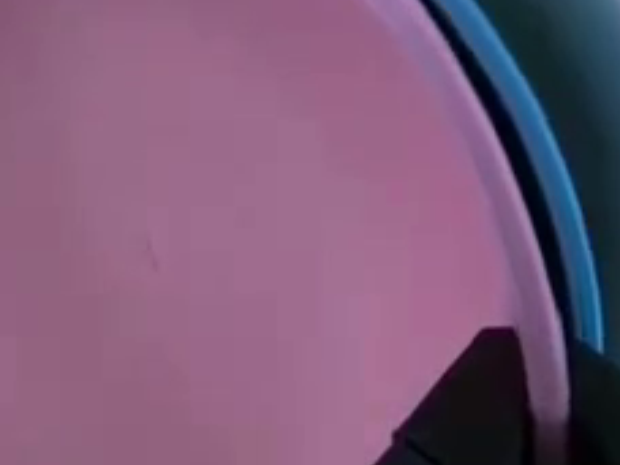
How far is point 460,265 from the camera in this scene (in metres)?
0.109

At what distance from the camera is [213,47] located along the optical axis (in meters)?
0.118

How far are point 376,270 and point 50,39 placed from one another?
55 millimetres

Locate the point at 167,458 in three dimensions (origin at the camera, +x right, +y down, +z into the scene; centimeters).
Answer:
(-2.1, 3.4, 13.7)

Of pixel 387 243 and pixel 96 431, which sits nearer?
pixel 387 243

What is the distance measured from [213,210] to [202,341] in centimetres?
2.0

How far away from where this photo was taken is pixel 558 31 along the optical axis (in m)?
0.125

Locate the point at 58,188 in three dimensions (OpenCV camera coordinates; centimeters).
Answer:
(-3.6, -0.6, 13.5)

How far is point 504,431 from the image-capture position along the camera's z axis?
0.243ft

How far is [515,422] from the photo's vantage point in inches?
3.00

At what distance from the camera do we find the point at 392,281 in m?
0.116

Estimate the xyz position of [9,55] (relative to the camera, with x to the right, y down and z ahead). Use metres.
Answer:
(-0.041, -0.025, 0.129)

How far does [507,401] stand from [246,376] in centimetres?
5.7

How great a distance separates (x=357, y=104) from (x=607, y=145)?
0.040 meters

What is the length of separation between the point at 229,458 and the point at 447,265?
0.047m

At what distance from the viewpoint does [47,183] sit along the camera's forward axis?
135 millimetres

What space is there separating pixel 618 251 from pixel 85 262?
0.258 feet

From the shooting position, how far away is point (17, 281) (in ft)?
0.458

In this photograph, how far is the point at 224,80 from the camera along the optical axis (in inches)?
4.71
